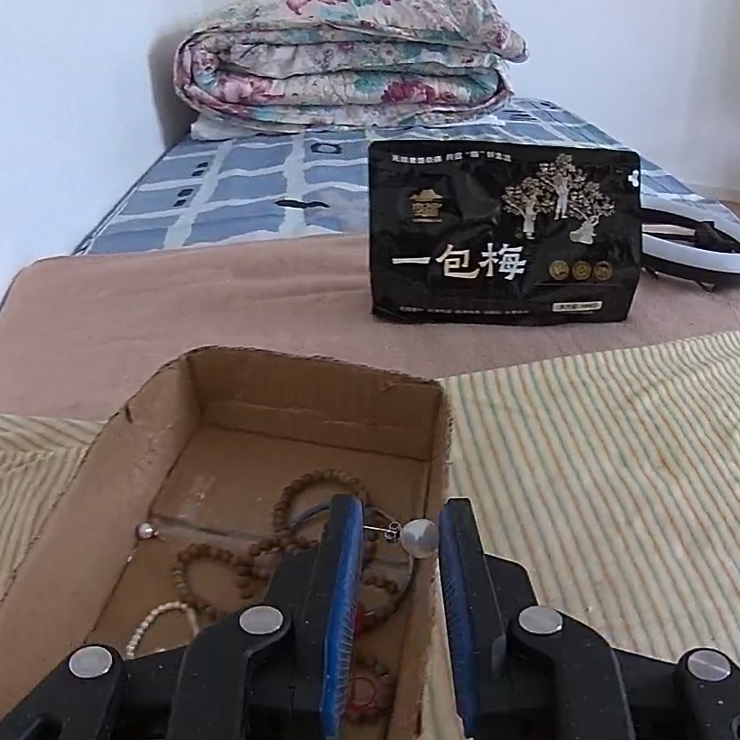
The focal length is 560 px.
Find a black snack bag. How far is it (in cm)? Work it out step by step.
Pixel: (481, 233)
Edge pixels: (502, 323), (506, 143)
Size in the image = √((506 - 502)² + (323 - 143)²) = 180 px
Real size ≈ 15.1 cm
Depth = focal length × real size / size in the image = 560 × 15.1 / 180 = 47.0 cm
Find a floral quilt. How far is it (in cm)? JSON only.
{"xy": [360, 58], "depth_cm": 101.5}
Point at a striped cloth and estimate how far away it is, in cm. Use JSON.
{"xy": [671, 489], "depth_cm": 31.8}
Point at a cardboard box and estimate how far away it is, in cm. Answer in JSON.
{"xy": [205, 448], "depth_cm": 33.2}
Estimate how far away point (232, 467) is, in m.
0.322
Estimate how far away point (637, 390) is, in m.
0.395
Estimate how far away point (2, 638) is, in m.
0.171
